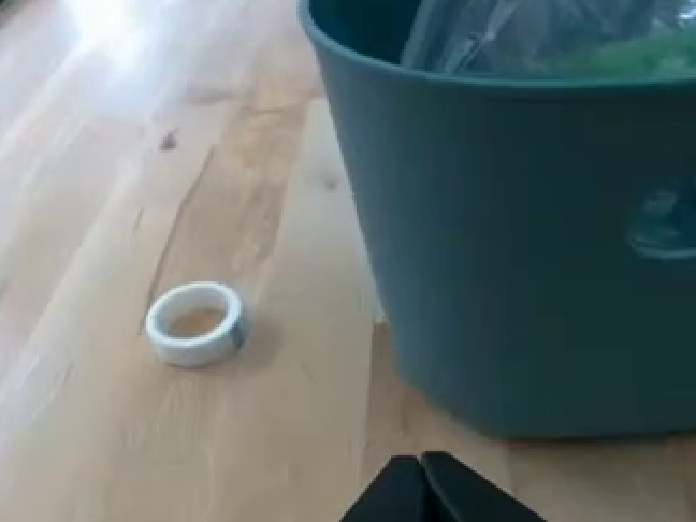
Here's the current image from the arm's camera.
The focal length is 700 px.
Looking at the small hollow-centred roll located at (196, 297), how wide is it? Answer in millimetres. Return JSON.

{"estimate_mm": 36}

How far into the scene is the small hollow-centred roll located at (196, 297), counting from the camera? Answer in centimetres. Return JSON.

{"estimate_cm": 27.0}

